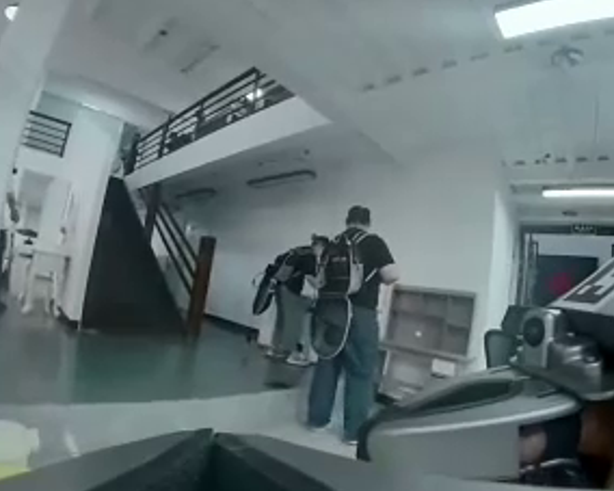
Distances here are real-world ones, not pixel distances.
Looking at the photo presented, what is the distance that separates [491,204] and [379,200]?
4.105 feet

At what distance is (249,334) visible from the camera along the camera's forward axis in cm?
464.7

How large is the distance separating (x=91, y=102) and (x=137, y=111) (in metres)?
1.093

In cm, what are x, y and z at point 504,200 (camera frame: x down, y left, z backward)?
(-54.6, -239.8, -384.4)

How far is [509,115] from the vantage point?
9.470 ft

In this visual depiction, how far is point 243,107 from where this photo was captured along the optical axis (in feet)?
14.118

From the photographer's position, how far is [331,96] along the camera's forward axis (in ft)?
8.641

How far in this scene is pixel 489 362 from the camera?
215.5cm

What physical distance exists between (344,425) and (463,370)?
1.276 metres

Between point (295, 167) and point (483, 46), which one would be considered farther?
point (295, 167)

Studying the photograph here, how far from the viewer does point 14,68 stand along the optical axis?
2.971 ft

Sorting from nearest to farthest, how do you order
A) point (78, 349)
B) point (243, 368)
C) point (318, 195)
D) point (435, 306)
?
point (78, 349)
point (243, 368)
point (435, 306)
point (318, 195)

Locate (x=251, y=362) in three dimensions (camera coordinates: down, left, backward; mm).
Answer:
(1164, 515, -3086)

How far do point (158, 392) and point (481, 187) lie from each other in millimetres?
3505

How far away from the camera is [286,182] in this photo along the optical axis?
15.547 ft

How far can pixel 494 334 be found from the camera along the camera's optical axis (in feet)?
7.035

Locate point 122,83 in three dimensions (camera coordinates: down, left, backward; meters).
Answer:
(-3.649, 3.830, -5.915)

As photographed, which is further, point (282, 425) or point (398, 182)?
point (398, 182)

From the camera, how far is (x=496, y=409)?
0.495 feet

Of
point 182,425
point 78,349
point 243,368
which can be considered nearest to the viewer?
point 182,425

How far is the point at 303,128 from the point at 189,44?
4658mm

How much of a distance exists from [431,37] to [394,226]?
6.854 feet

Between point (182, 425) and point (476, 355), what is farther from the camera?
point (476, 355)
